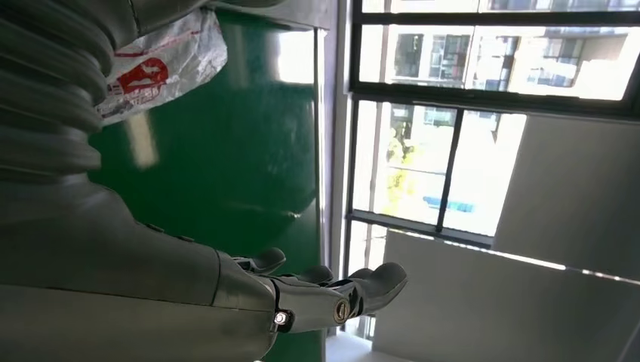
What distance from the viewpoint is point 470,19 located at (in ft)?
6.160

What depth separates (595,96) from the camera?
1746 mm

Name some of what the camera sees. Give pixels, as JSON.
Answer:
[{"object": "belt", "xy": [226, 150]}, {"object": "package", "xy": [161, 64]}]

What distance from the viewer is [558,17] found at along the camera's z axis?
5.587ft

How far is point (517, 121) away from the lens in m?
1.922

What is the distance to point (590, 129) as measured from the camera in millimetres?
1708
